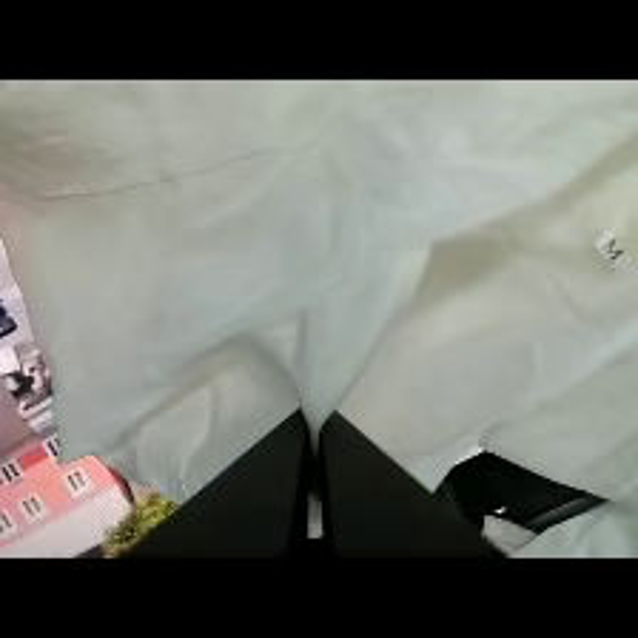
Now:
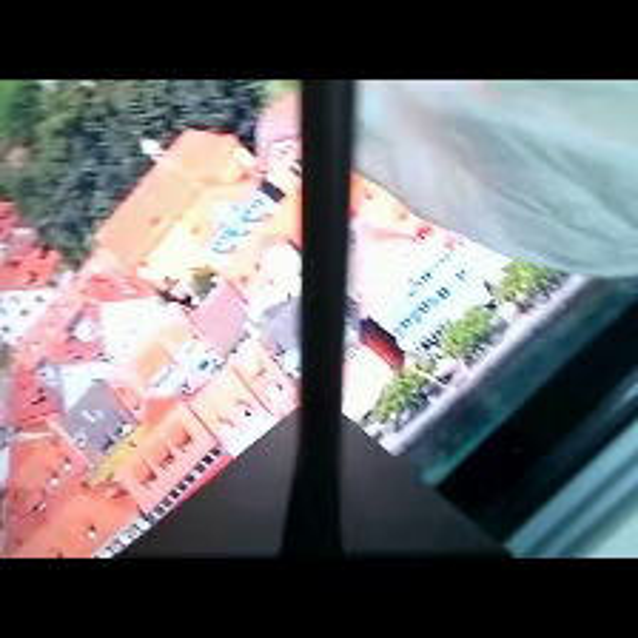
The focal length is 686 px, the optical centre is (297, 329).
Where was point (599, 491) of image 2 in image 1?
out of view
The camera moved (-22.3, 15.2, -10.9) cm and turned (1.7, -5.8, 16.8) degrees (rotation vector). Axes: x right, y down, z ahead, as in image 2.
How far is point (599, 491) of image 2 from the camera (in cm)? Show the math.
Same point in image 1: out of view, so can't triangulate
Depth by eye ≈ 42.6 cm
